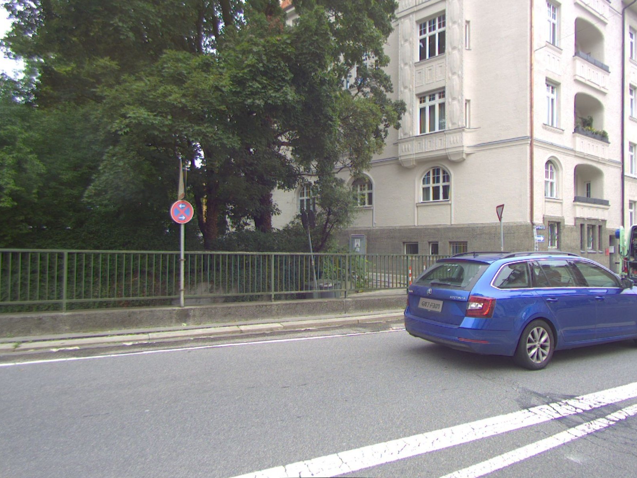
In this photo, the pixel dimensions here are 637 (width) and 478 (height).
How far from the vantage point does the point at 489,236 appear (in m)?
19.3

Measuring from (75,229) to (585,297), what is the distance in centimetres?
1355

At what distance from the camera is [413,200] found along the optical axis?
22181 mm

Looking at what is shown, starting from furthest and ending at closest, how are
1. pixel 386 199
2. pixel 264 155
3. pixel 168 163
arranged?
pixel 386 199 > pixel 264 155 > pixel 168 163

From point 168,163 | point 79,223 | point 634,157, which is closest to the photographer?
point 79,223

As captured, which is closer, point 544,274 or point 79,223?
point 544,274

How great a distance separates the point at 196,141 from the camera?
29.0ft

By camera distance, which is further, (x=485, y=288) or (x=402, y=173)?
(x=402, y=173)

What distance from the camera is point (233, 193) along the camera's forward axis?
1183 cm

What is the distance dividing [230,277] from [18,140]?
6.97 meters

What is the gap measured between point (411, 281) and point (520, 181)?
1605cm

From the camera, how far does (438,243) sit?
2111cm

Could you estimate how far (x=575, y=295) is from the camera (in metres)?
5.20

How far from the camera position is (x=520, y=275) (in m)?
6.57

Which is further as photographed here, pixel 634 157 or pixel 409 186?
pixel 634 157

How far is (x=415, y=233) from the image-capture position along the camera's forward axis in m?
22.0

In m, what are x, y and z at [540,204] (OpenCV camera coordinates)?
(11.00, -1.67, 19.06)

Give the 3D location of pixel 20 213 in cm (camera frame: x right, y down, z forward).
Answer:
(-821, -66, 1113)

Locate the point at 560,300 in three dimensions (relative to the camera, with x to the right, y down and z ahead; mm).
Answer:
(3246, 799, 5137)

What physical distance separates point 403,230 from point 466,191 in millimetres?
4121

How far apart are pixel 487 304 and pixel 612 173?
24.9 meters

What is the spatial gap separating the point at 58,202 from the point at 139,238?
7.76 ft

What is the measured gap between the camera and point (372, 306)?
9181 mm
